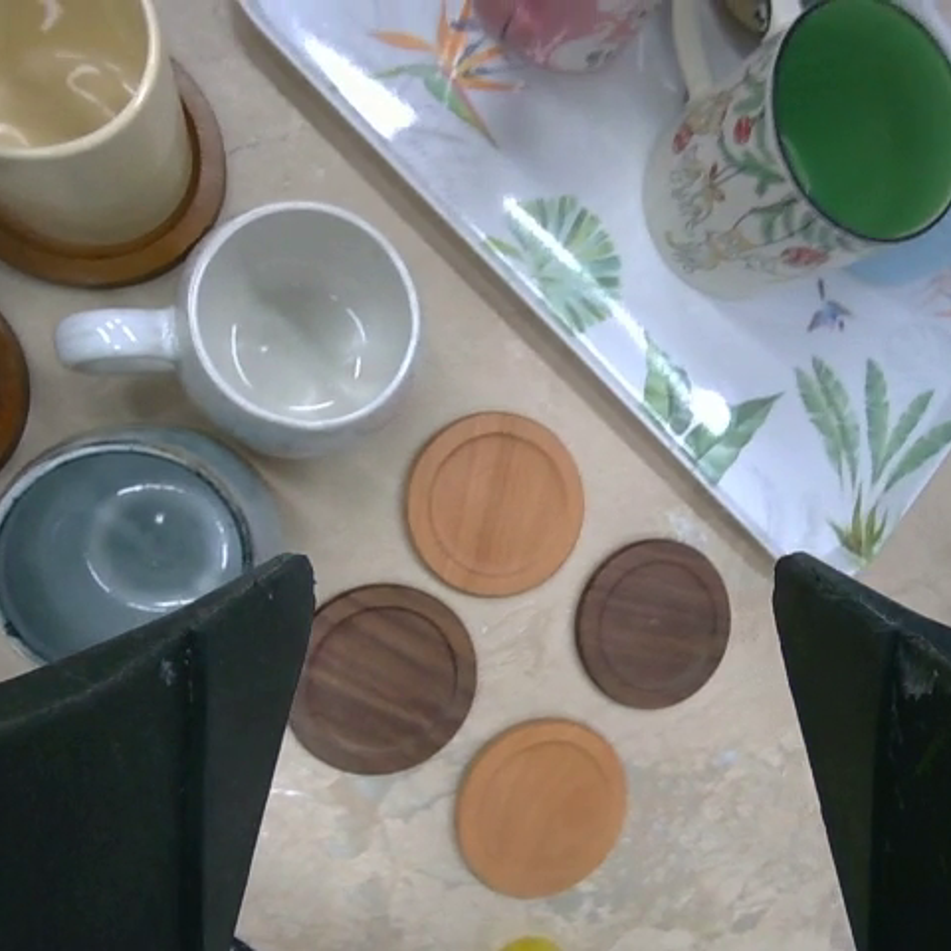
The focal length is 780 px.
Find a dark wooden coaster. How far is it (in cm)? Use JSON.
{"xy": [650, 625], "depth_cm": 41.0}
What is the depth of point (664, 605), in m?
0.412
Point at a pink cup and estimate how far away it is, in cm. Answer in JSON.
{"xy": [559, 34], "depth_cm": 34.3}
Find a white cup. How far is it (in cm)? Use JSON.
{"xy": [290, 335], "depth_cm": 34.3}
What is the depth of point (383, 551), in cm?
36.9
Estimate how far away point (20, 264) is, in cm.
31.0
